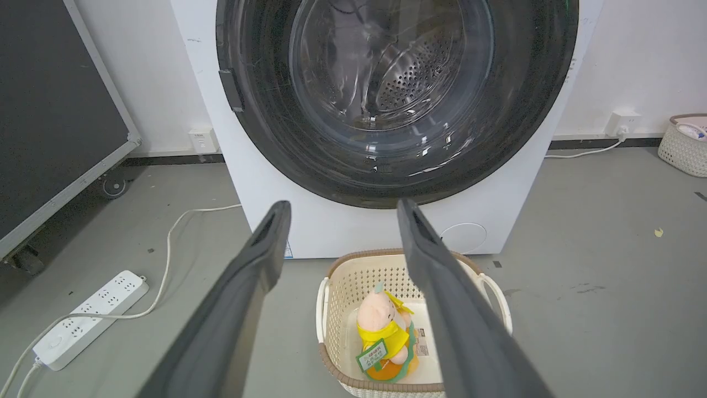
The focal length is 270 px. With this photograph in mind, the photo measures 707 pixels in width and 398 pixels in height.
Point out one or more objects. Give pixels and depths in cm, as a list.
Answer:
- dark board (50, 111): 73.1 cm

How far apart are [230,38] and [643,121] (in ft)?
4.843

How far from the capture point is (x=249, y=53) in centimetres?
38.1

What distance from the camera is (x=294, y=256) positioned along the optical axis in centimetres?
68.5

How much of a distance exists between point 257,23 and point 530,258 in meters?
0.791

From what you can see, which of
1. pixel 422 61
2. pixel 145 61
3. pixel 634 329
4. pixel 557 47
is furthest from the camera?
pixel 145 61

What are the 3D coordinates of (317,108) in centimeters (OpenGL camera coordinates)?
(-5.6, 14.9, -47.7)

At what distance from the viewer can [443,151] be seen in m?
0.459

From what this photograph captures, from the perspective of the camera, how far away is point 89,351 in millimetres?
566

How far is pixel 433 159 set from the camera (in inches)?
18.36

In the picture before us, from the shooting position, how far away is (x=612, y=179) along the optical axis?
0.908 meters

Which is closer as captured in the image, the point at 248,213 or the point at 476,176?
the point at 476,176

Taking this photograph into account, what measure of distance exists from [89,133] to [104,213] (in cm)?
29.3

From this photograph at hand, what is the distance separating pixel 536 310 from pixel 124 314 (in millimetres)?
963

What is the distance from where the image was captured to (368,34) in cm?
41.5

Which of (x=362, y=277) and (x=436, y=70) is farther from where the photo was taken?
(x=362, y=277)

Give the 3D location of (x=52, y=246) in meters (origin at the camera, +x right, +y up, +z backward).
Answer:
(-0.973, -0.180, -0.835)

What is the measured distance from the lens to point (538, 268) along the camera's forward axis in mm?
662
